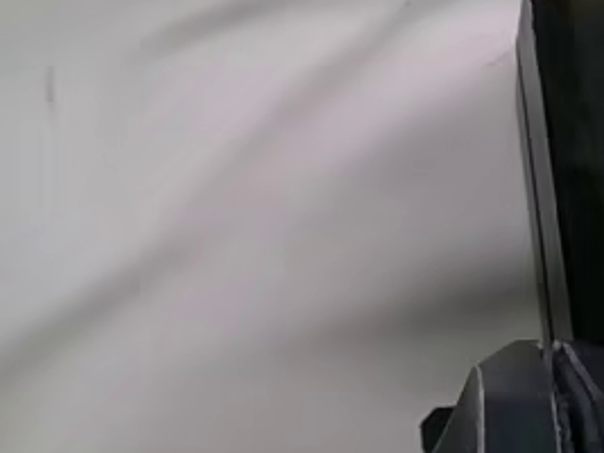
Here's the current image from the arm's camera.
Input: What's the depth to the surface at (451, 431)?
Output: Depth: 7.3 centimetres.
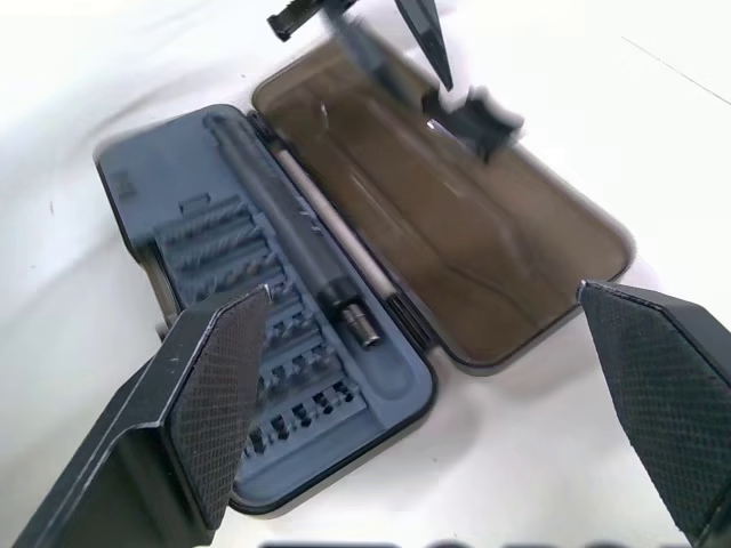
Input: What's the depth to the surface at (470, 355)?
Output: Depth: 17.0 centimetres.
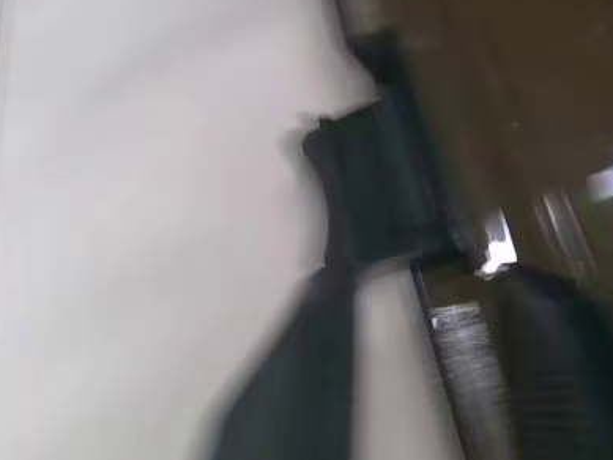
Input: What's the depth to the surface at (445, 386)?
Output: Depth: 9.3 centimetres.
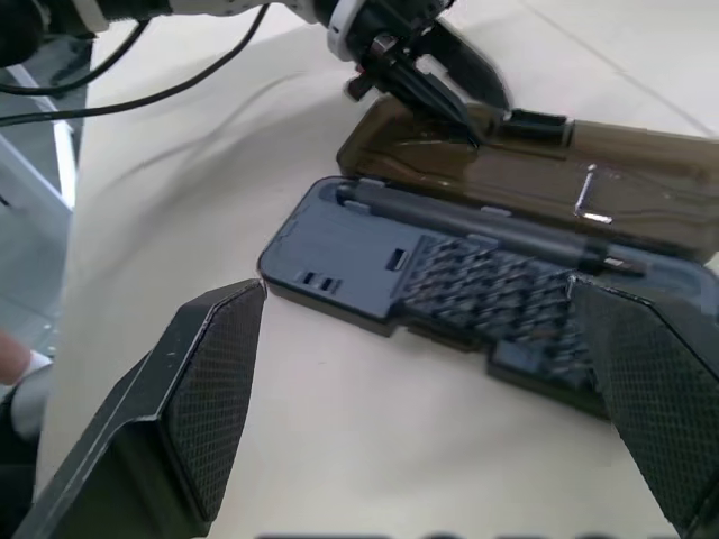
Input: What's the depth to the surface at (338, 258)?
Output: Depth: 22.7 centimetres.
